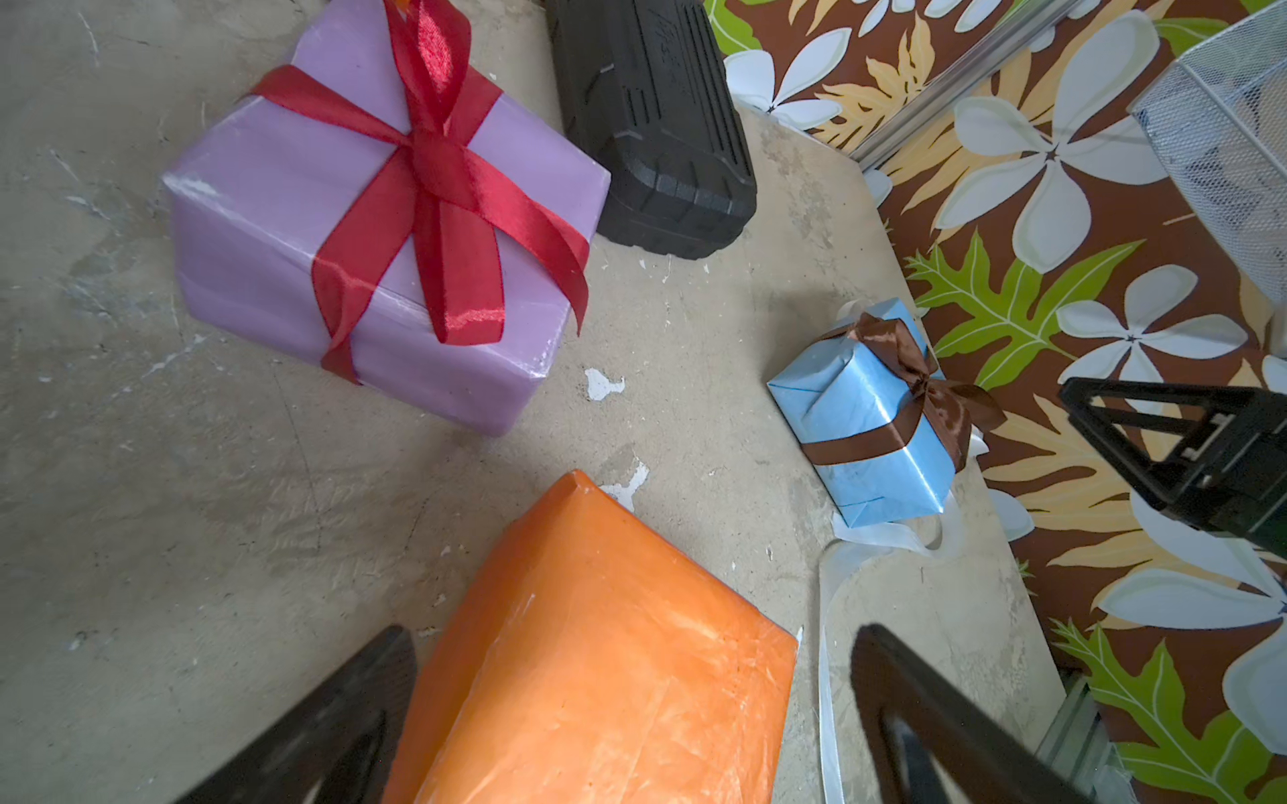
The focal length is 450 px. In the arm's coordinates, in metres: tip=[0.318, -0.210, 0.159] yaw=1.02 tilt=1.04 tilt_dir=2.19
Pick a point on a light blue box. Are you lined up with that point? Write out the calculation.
Light blue box: at (838, 394)
Going straight down, the gripper lands at: (524, 646)
Error right in the picture ≈ 0.226 m
Error up in the picture ≈ 0.150 m
Picture right, in the arm's axes = (cos(yaw), sin(yaw)) = (cos(1.02), sin(1.02)) = (0.523, 0.852)
Picture up, in the arm's axes = (-sin(yaw), cos(yaw)) = (-0.852, 0.523)
Move = error right · picture right + error up · picture up = 0.226 · (0.523, 0.852) + 0.150 · (-0.852, 0.523) = (-0.010, 0.271) m
Target = tip + move = (0.318, -0.210) + (-0.010, 0.271) = (0.308, 0.061) m
Length of the move = √((-0.010)² + 0.271²) = 0.271 m
Lined up (within 0.02 m)? 0.271 ≥ 0.02, so no
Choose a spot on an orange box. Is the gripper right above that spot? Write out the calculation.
Orange box: at (605, 682)
Going straight down, the gripper lands at: (524, 646)
Error right in the picture ≈ 0.031 m
Error up in the picture ≈ -0.010 m
Picture right, in the arm's axes = (cos(yaw), sin(yaw)) = (cos(1.02), sin(1.02)) = (0.523, 0.852)
Picture up, in the arm's axes = (-sin(yaw), cos(yaw)) = (-0.852, 0.523)
Move = error right · picture right + error up · picture up = 0.031 · (0.523, 0.852) + (-0.010) · (-0.852, 0.523) = (0.025, 0.021) m
Target = tip + move = (0.318, -0.210) + (0.025, 0.021) = (0.343, -0.189) m
Length of the move = √(0.025² + 0.021²) = 0.033 m
Lined up (within 0.02 m)? 0.033 ≥ 0.02, so no
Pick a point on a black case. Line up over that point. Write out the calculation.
Black case: at (650, 115)
Going straight down, the gripper lands at: (524, 646)
Error right in the picture ≈ 0.056 m
Error up in the picture ≈ 0.298 m
Picture right, in the arm's axes = (cos(yaw), sin(yaw)) = (cos(1.02), sin(1.02)) = (0.523, 0.852)
Picture up, in the arm's axes = (-sin(yaw), cos(yaw)) = (-0.852, 0.523)
Move = error right · picture right + error up · picture up = 0.056 · (0.523, 0.852) + 0.298 · (-0.852, 0.523) = (-0.225, 0.204) m
Target = tip + move = (0.318, -0.210) + (-0.225, 0.204) = (0.093, -0.006) m
Length of the move = √((-0.225)² + 0.204²) = 0.304 m
Lined up before the move (within 0.02 m)? 0.304 ≥ 0.02, so no
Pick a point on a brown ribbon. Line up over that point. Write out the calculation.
Brown ribbon: at (958, 406)
Going straight down, the gripper lands at: (524, 646)
Error right in the picture ≈ 0.335 m
Error up in the picture ≈ 0.155 m
Picture right, in the arm's axes = (cos(yaw), sin(yaw)) = (cos(1.02), sin(1.02)) = (0.523, 0.852)
Picture up, in the arm's axes = (-sin(yaw), cos(yaw)) = (-0.852, 0.523)
Move = error right · picture right + error up · picture up = 0.335 · (0.523, 0.852) + 0.155 · (-0.852, 0.523) = (0.043, 0.366) m
Target = tip + move = (0.318, -0.210) + (0.043, 0.366) = (0.361, 0.156) m
Length of the move = √(0.043² + 0.366²) = 0.369 m
Lined up before the move (within 0.02 m)? 0.369 ≥ 0.02, so no
